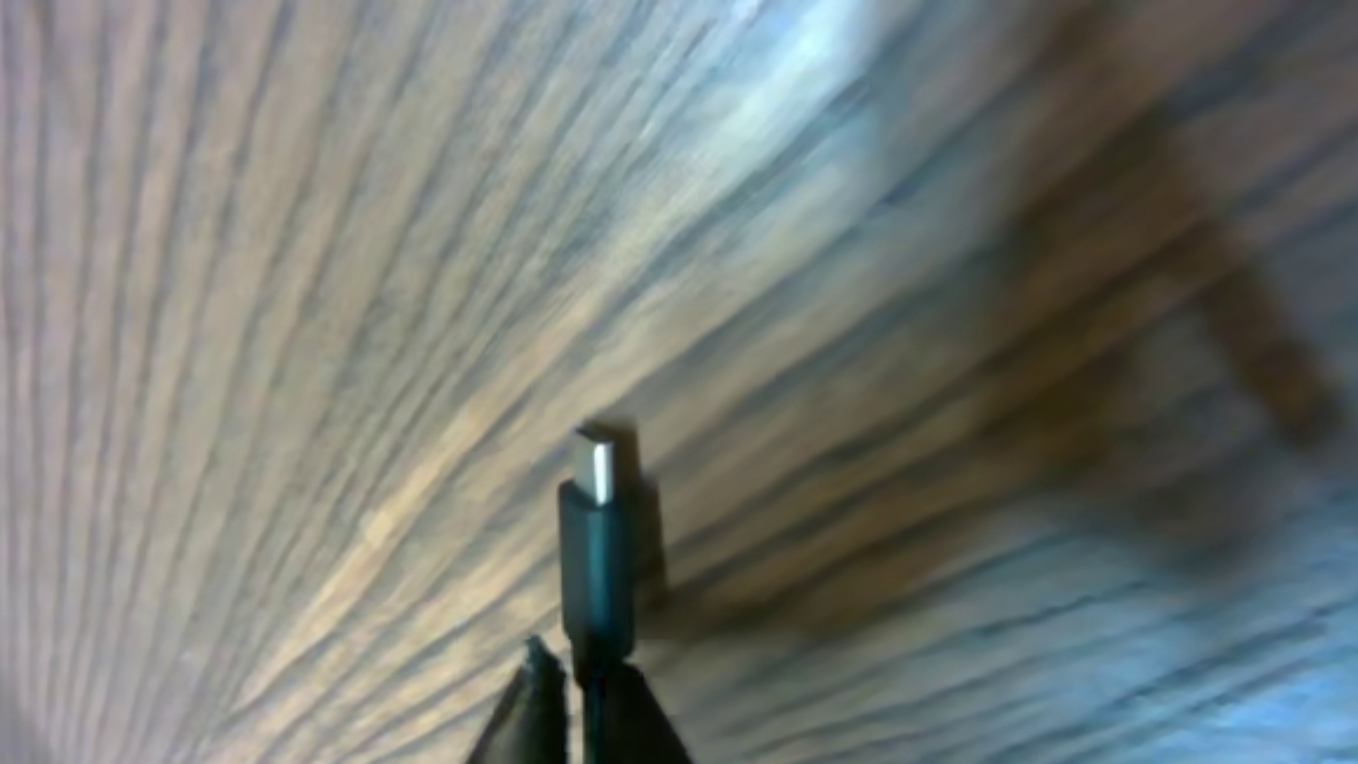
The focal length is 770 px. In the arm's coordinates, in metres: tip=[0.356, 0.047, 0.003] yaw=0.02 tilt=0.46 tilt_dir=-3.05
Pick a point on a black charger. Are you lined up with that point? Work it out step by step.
Black charger: pixel (600, 563)
Going straight down, the gripper lands at: (637, 639)
Gap right in the image ≈ -0.004 m
Gap up in the image ≈ 0.015 m
Image right, in the arm's axes = (cos(yaw), sin(yaw)) = (cos(0.02), sin(0.02)) = (1.000, 0.020)
Image up, in the arm's axes = (-sin(yaw), cos(yaw)) = (-0.020, 1.000)
Move = gap right * image right + gap up * image up = -0.004 * (1.000, 0.020) + 0.015 * (-0.020, 1.000) = (-0.004, 0.015) m
Goal = tip + move = (0.356, 0.047) + (-0.004, 0.015) = (0.352, 0.062) m
Length of the move = sqrt((-0.004)^2 + 0.015^2) = 0.016 m
Lined up (within 0.02 m)? 0.016 < 0.02, so yes
